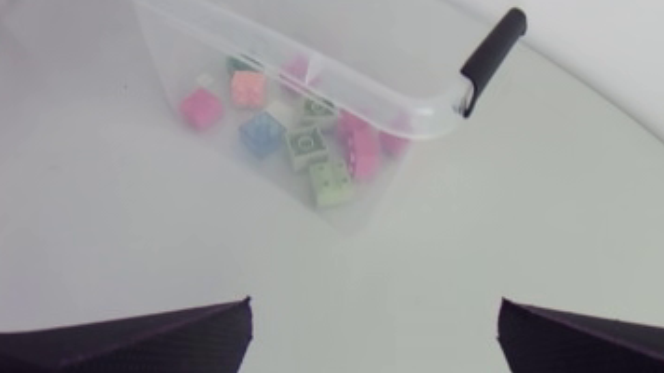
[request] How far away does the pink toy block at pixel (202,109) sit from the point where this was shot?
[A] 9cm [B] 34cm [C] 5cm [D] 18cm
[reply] B
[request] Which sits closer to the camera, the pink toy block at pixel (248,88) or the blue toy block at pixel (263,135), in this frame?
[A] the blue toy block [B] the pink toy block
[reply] B
